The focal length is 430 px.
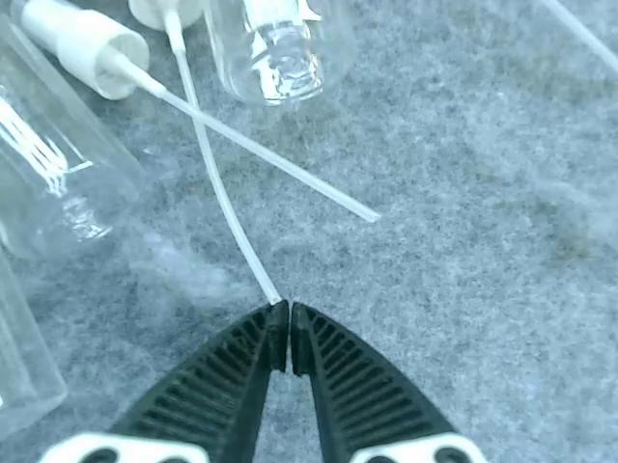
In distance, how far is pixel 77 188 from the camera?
14.6cm

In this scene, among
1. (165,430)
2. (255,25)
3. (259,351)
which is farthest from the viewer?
(255,25)

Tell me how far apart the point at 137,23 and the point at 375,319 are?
132 mm

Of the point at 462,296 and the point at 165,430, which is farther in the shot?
the point at 462,296

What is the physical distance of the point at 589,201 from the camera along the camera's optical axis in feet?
0.468

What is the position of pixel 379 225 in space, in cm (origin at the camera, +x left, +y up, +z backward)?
(-2.0, 0.2, -14.3)

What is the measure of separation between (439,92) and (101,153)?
117mm

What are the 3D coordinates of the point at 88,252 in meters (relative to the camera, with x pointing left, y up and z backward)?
(0.076, -0.007, -0.143)

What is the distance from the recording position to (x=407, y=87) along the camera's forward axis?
15.0 centimetres

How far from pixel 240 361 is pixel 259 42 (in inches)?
4.24

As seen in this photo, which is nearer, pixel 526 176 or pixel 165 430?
pixel 165 430

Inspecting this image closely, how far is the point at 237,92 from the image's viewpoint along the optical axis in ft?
0.493

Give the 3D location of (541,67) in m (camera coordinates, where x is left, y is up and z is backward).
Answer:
(-0.076, 0.057, -0.150)

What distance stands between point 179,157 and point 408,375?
10.4 cm

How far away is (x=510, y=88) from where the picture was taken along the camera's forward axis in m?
0.149

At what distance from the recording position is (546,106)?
0.484 feet

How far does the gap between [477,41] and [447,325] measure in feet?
0.320

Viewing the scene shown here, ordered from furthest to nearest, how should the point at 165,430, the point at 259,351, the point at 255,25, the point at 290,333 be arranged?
the point at 255,25 → the point at 290,333 → the point at 259,351 → the point at 165,430

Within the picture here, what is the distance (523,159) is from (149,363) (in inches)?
5.45

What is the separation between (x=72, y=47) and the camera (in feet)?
0.441

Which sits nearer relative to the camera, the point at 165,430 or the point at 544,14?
the point at 165,430

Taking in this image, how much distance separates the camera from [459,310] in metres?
0.139

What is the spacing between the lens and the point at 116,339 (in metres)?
0.139
